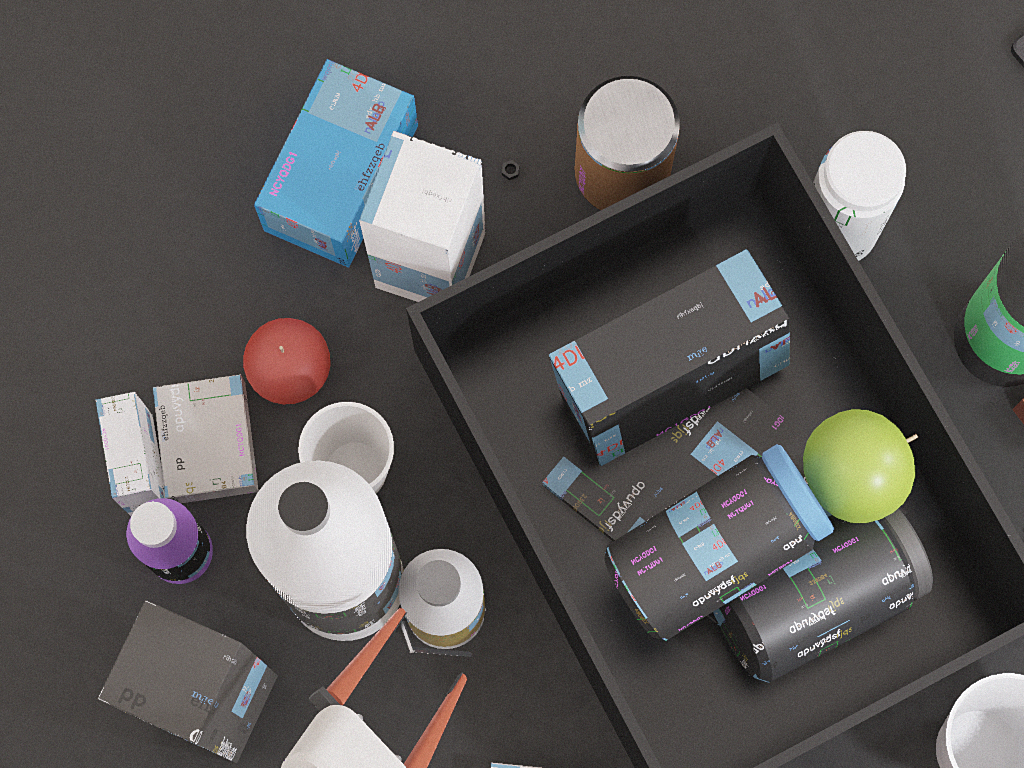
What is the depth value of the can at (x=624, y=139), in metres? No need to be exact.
1.5
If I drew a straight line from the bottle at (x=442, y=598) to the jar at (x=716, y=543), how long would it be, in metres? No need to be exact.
0.2
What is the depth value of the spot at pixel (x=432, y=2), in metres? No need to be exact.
1.7
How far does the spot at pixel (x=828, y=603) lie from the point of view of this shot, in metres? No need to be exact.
1.5
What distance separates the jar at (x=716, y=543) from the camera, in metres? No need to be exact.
1.4
